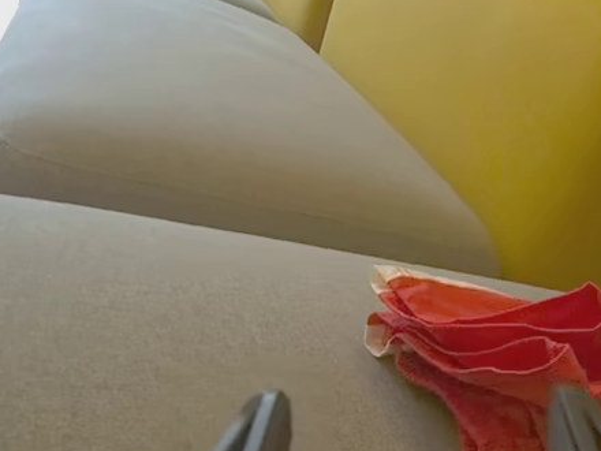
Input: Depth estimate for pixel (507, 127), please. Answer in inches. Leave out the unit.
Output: 33.8
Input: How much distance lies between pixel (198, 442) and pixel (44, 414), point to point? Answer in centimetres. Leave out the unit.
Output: 5.7
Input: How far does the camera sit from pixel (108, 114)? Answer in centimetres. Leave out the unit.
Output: 69.5
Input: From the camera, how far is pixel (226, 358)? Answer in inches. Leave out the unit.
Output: 12.7
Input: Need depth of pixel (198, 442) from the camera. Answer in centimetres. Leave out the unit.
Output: 26.8
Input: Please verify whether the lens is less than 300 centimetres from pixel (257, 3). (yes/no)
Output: yes
